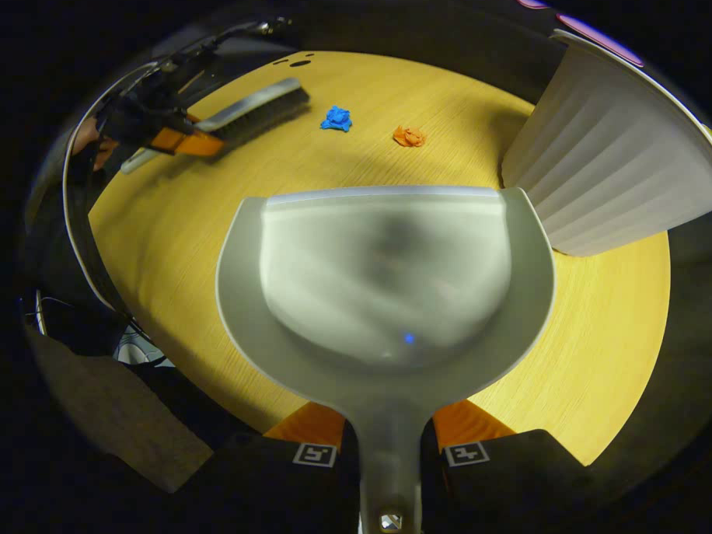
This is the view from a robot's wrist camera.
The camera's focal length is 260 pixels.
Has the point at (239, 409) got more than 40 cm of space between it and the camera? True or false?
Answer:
false
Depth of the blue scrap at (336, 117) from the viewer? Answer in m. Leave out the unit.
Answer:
0.287
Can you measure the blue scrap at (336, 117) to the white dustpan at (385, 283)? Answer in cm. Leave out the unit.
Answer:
28.1
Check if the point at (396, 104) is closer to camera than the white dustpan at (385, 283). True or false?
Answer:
false
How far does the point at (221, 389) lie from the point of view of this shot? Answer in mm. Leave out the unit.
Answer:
195
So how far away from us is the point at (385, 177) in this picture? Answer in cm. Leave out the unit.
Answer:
26.9
